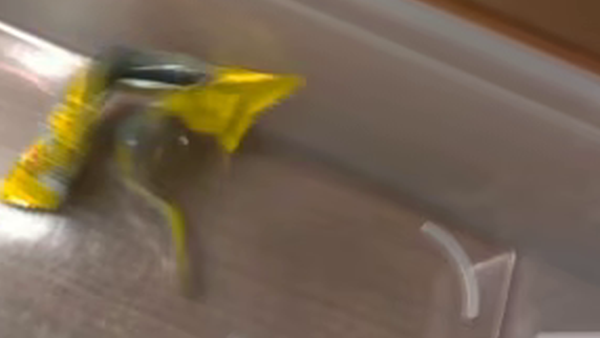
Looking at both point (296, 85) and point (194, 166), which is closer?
point (296, 85)

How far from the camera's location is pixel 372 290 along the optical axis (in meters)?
0.273

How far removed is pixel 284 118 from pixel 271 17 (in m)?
0.063

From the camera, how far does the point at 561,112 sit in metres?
0.201

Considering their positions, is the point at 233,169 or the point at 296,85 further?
the point at 233,169

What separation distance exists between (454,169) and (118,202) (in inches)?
4.87

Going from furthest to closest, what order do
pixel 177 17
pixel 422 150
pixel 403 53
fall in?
1. pixel 422 150
2. pixel 177 17
3. pixel 403 53

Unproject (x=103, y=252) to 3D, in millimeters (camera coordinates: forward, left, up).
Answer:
(252, 75, -32)

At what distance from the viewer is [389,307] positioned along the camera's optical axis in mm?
272

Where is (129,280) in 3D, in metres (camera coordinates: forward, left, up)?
(0.252, 0.064, -0.042)

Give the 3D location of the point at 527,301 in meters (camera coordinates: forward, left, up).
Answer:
(0.263, -0.079, -0.047)

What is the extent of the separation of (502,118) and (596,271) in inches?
2.37

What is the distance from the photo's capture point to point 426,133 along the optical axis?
0.232 metres

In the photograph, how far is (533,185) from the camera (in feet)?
0.780

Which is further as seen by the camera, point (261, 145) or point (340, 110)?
point (261, 145)

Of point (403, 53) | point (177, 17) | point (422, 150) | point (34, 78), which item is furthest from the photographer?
point (34, 78)

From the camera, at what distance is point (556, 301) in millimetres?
246

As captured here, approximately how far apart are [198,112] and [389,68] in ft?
0.247

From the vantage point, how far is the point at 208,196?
0.269 m

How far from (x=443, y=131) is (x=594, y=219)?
0.180 ft

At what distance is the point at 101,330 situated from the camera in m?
0.244

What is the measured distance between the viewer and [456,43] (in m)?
0.200

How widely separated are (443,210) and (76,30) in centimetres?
16.0
